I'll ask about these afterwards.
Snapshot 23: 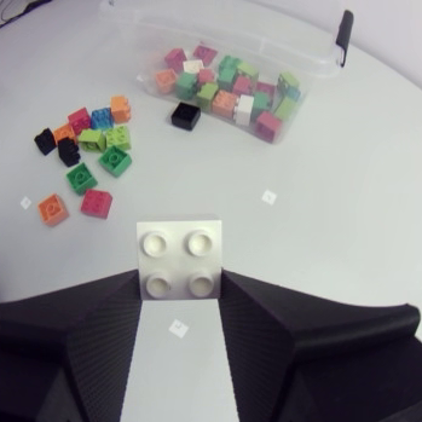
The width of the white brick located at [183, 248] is 1.2 inches.
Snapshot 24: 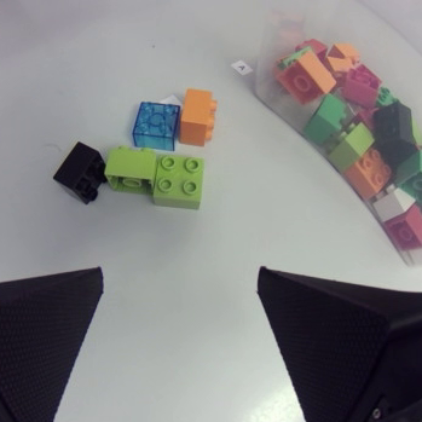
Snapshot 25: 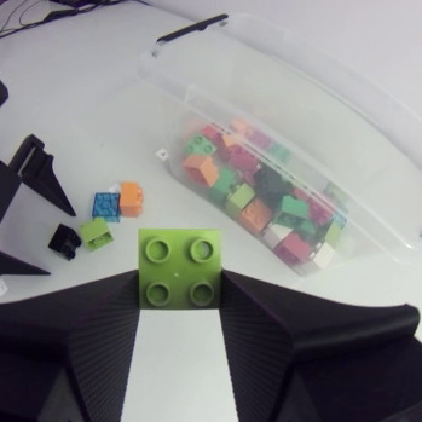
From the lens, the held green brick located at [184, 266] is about 3.7 inches away.
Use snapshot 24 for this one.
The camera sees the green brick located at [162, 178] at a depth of 7.1 inches.
